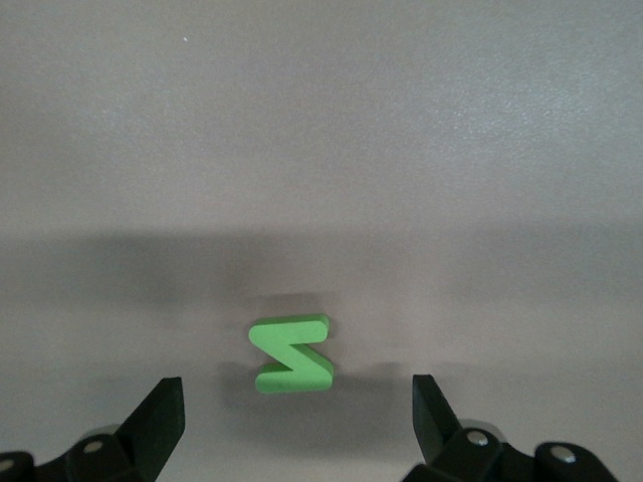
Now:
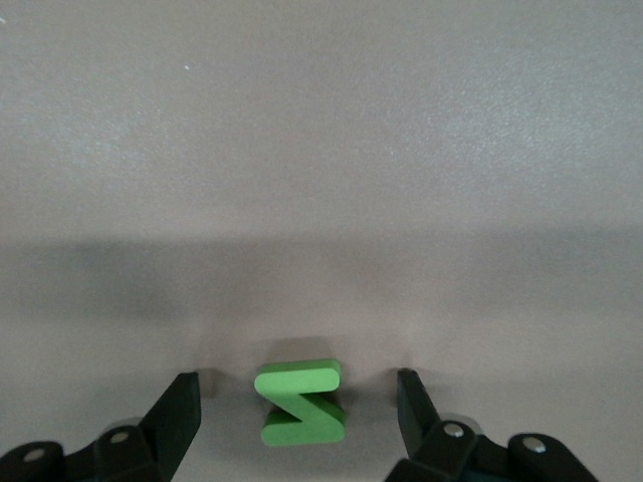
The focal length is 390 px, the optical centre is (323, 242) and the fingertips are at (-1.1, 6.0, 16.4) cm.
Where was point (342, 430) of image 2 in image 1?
[330, 378]
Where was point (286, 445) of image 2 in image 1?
[279, 392]
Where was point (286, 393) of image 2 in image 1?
[278, 343]
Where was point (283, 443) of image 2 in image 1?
[276, 390]
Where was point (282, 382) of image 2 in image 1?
[274, 333]
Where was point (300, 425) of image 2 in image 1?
[291, 373]
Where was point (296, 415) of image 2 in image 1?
[287, 364]
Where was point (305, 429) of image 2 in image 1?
[296, 377]
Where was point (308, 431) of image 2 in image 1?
[299, 379]
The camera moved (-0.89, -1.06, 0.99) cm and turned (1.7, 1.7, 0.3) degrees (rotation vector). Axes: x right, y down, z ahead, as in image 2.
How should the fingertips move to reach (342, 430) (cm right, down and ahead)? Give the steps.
Match in image 1: (330, 378)
Lens distortion: small
Without the rotation = (330, 378) rotated by (-1.7, -1.7, -0.3) degrees = (319, 391)
Shift in y = 391 - 430 = -39 px
Pixels from centre = 391 - 242 = 149 px
Depth = (focal length * move down - pixels from centre * move ahead) / shift = (390 * (-1.06) - 149 * 0.99) / (-39) = (-413.4 - 147.51) / (-39) = -560.91 / (-39) = 14.4 cm
Right of the camera = (x - centre x) * depth / focal length = (342 - 323) * 14.4 / 390 = 0.7 cm
Down from the camera = (y - centre y) * depth / focal length = (430 - 242) * 14.4 / 390 = 6.9 cm
Offset = (right, down, depth) - fingertips = (0.7, 6.9, 14.4) - (-1.1, 6.0, 16.4) = (1.8, 0.9, -2.0) cm
If I closed now, would that point be between the fingertips? yes
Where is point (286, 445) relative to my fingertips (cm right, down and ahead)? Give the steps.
Match in image 1: (279, 392)
Lens distortion: small
Without the rotation = (279, 392) rotated by (-1.7, -1.7, -0.3) degrees = (267, 406)
Shift in y = 406 - 445 = -39 px
Pixels from centre = 406 - 242 = 164 px
Depth = (focal length * move down - pixels from centre * move ahead) / shift = (390 * (-1.06) - 164 * 0.99) / (-39) = (-413.4 - 162.36) / (-39) = -575.76 / (-39) = 14.8 cm
Right of the camera = (x - centre x) * depth / focal length = (286 - 323) * 14.8 / 390 = -1.4 cm
Down from the camera = (y - centre y) * depth / focal length = (445 - 242) * 14.8 / 390 = 7.7 cm
Offset = (right, down, depth) - fingertips = (-1.4, 7.7, 14.8) - (-1.1, 6.0, 16.4) = (-0.3, 1.7, -1.6) cm
If I closed now, would that point be between the fingertips? maybe
